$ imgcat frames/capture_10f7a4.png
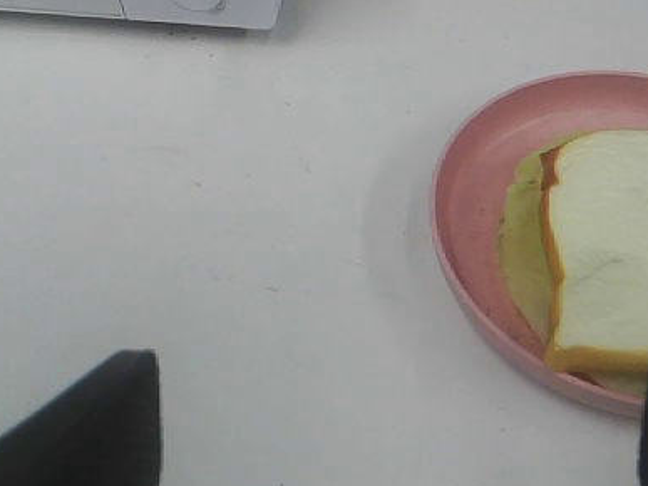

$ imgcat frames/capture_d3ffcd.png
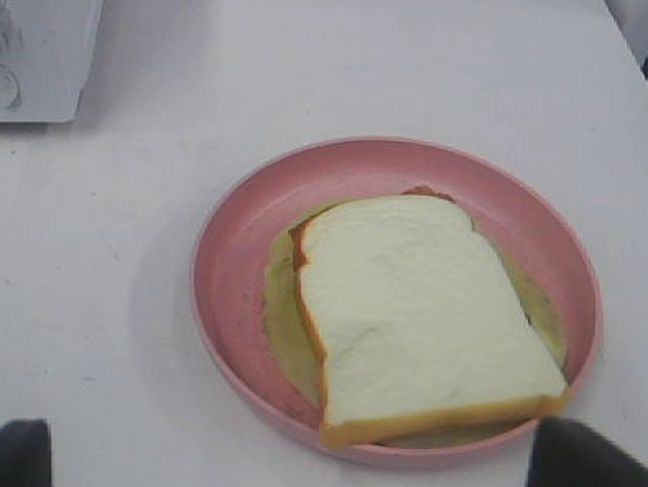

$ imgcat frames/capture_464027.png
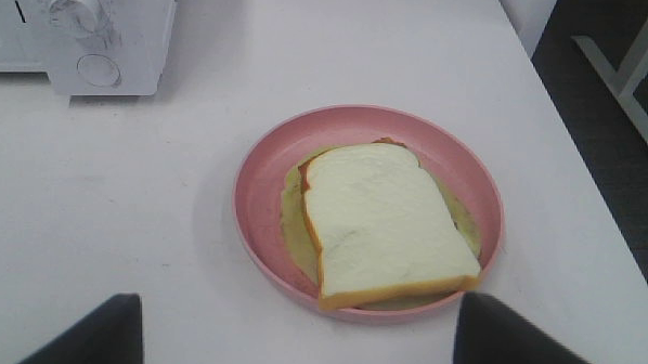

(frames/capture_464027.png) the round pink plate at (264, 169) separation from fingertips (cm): 34
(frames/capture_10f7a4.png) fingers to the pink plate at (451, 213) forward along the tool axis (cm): 30
